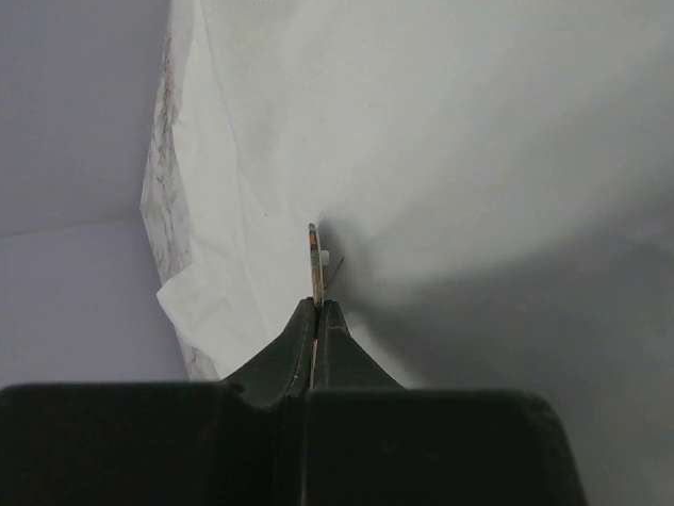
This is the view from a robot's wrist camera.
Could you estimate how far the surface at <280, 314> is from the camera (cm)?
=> Maybe 22.4 centimeters.
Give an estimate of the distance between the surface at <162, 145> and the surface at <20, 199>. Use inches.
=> approx 8.0 inches
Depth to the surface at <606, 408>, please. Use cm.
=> I'd estimate 8.6 centimeters.
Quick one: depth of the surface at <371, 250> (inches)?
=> Its depth is about 5.7 inches.
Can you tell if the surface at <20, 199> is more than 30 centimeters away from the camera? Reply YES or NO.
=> YES
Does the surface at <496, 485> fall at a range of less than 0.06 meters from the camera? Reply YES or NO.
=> YES
